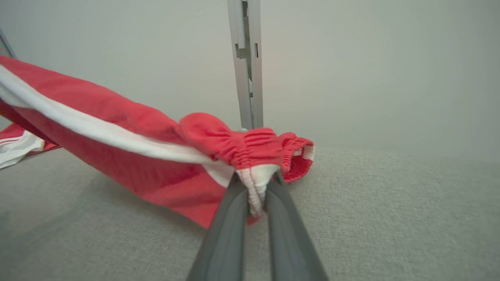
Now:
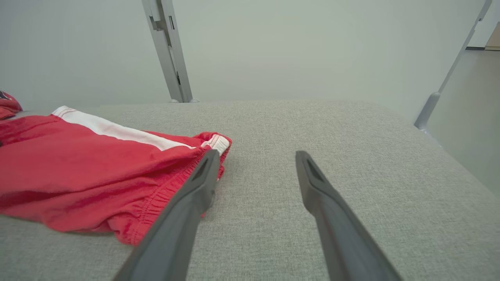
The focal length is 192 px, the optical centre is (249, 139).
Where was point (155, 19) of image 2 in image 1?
[240, 47]
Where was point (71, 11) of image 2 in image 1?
[163, 39]
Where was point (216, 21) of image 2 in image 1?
[305, 50]
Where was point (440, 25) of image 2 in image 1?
out of view
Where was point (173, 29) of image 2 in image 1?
[257, 57]
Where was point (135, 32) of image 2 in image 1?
[218, 60]
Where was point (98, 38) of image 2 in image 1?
[183, 64]
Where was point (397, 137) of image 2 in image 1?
out of view
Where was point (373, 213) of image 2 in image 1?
out of view
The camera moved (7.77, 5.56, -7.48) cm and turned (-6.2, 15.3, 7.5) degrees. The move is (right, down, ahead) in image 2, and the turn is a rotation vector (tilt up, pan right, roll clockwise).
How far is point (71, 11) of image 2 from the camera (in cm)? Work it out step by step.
In image 1: (163, 39)
Lens distortion: too large to triangulate
Depth by eye ≈ 52.1 cm
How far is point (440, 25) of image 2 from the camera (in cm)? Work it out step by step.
In image 1: out of view, so can't triangulate
Depth by eye ≈ 58.1 cm
